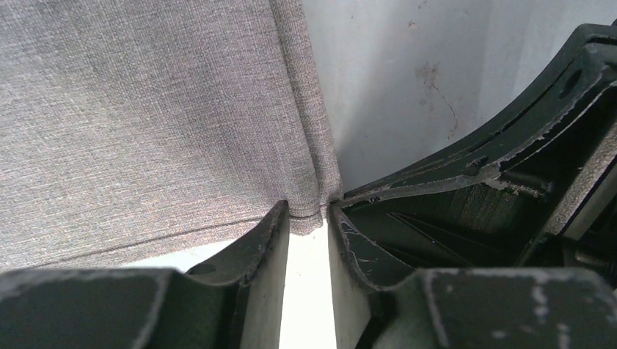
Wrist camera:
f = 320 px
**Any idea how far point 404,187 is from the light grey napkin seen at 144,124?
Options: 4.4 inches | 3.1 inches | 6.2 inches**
4.4 inches

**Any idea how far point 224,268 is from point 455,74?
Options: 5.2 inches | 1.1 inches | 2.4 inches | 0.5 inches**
5.2 inches

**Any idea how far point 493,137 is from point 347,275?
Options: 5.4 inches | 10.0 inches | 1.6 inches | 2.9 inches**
2.9 inches

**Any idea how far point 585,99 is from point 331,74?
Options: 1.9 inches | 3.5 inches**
3.5 inches

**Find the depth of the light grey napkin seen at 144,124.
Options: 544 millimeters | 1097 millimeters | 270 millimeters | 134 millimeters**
134 millimeters

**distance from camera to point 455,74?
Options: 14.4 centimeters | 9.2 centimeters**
14.4 centimeters

